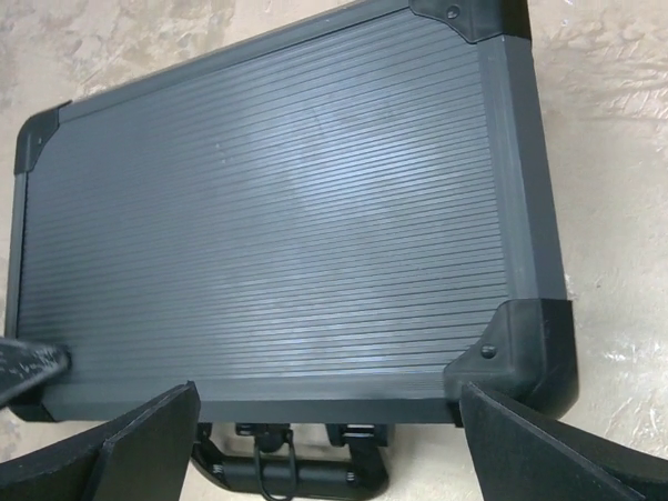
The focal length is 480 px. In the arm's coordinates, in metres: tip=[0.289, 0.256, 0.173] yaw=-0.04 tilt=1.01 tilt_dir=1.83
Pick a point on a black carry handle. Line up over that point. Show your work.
Black carry handle: at (326, 480)
Where the gripper would land: (391, 387)
Gap right in the image ~ -0.067 m
Gap up in the image ~ -0.056 m
Image right, in the arm's axes = (cos(yaw), sin(yaw)) = (cos(-0.04), sin(-0.04)) = (0.999, -0.040)
Image up, in the arm's axes = (-sin(yaw), cos(yaw)) = (0.040, 0.999)
Move = gap right * image right + gap up * image up = -0.067 * (0.999, -0.040) + (-0.056) * (0.040, 0.999) = (-0.069, -0.053) m
Target = tip + move = (0.289, 0.256) + (-0.069, -0.053) = (0.220, 0.203) m
Length of the move = sqrt((-0.069)**2 + (-0.053)**2) = 0.087 m
Lined up before moving (within 0.02 m)? 0.087 >= 0.02, so no
